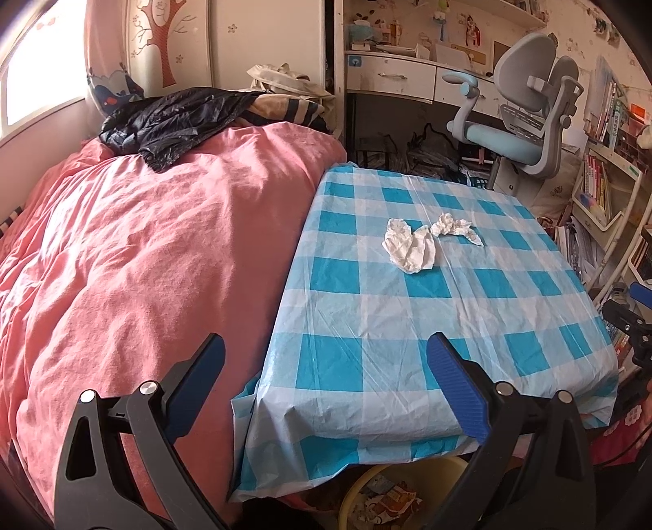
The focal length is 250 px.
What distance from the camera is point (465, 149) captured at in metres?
1.411

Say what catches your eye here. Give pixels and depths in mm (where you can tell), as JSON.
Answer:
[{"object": "blue-and-white checked tablecloth", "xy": [408, 326], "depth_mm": 241}, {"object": "pink duvet", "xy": [143, 265], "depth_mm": 225}, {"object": "black jacket", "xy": [171, 122], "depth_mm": 573}, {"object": "yellow bin", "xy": [408, 493]}]

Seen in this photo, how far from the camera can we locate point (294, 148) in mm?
528

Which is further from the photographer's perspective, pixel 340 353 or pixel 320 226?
pixel 320 226

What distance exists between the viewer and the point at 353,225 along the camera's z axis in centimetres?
38.0

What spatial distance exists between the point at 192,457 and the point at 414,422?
187 mm

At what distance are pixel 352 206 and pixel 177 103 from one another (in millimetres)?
825

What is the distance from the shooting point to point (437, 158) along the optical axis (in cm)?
137.0

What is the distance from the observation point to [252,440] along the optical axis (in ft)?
0.570

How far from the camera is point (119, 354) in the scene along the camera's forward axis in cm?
15.7

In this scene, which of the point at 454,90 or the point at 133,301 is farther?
the point at 454,90

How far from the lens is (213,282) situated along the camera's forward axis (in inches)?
9.66

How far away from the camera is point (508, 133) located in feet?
1.912

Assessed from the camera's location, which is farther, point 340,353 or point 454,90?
point 454,90

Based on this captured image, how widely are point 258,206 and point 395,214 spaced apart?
0.740ft

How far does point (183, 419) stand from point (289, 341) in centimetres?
16.8

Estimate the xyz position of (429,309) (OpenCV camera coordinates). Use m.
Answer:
(0.116, 0.048, 0.259)

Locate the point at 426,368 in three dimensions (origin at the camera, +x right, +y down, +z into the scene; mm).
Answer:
(94, 94, 204)
